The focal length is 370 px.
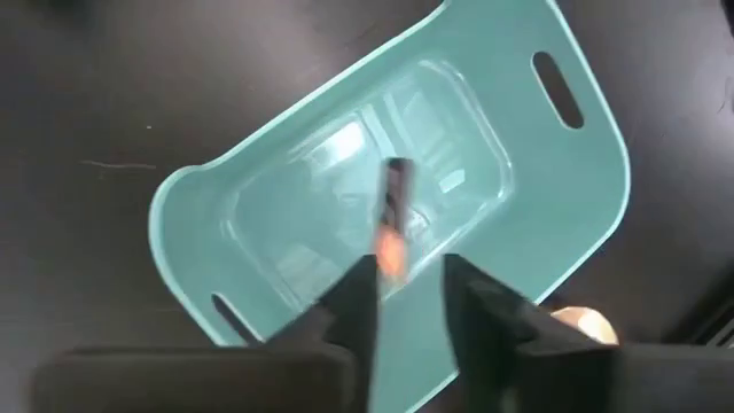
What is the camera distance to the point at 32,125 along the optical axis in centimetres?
21.2

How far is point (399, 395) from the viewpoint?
21.3cm

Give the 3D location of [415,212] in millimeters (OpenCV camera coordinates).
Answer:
(34, 4, 279)

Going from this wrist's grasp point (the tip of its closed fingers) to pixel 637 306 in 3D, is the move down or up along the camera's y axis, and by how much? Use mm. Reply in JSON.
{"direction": "down", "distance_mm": 77}

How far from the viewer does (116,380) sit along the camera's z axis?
1.40 inches

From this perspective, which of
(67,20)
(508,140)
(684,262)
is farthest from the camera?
(684,262)

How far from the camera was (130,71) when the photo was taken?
0.725 feet

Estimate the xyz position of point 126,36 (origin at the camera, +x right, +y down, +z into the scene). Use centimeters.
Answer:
(-14.3, -10.0, 21.8)

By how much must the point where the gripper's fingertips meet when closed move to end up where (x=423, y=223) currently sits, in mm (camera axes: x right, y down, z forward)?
(29, -6, 172)

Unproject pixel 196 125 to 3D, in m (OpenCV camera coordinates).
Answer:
(-0.109, -0.051, 0.235)

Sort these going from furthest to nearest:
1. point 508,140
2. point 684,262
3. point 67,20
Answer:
point 684,262 > point 508,140 > point 67,20

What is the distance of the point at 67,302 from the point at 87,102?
0.12 meters

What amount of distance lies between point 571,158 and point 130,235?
285 mm

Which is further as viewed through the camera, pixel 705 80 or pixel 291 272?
pixel 705 80

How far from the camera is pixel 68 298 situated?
23.0cm

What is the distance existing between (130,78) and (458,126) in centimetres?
21.6

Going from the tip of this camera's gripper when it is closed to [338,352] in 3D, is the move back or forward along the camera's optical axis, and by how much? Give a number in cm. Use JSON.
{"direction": "back", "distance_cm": 5.4}

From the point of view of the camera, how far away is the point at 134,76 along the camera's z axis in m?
0.22

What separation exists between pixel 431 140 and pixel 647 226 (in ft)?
0.77

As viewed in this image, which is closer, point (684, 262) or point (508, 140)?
point (508, 140)

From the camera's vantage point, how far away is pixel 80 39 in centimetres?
21.2

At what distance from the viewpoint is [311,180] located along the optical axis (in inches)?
9.91

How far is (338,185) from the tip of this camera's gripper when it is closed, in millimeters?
157

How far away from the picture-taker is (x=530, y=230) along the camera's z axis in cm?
25.8

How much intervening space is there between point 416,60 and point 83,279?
258 mm

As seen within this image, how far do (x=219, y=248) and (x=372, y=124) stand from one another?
0.13 m
